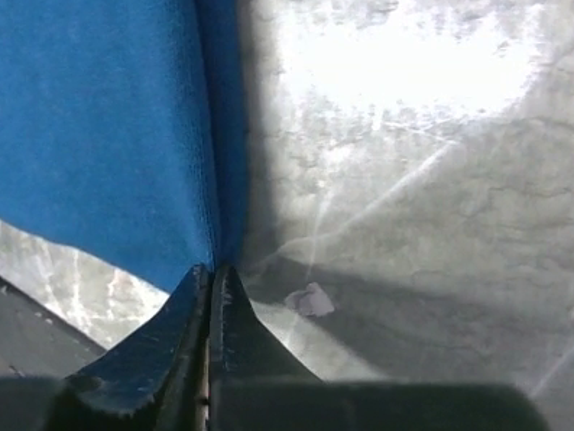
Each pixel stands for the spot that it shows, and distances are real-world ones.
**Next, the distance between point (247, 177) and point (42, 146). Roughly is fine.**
About 0.09 meters

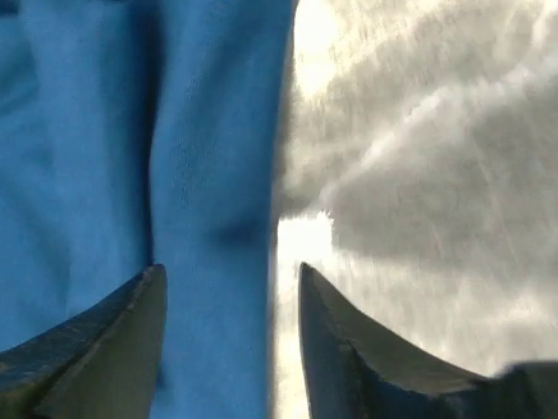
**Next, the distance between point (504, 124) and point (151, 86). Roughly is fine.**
About 0.10 meters

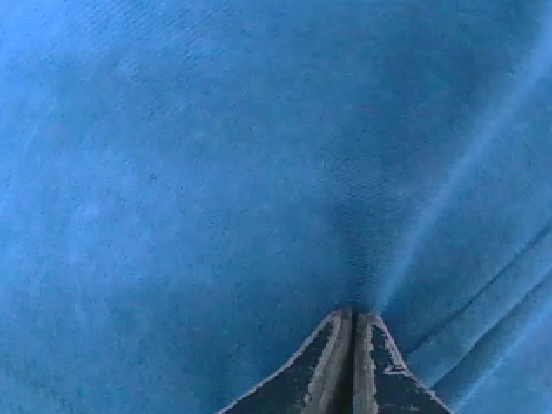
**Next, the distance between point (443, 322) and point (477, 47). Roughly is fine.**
About 0.06 meters

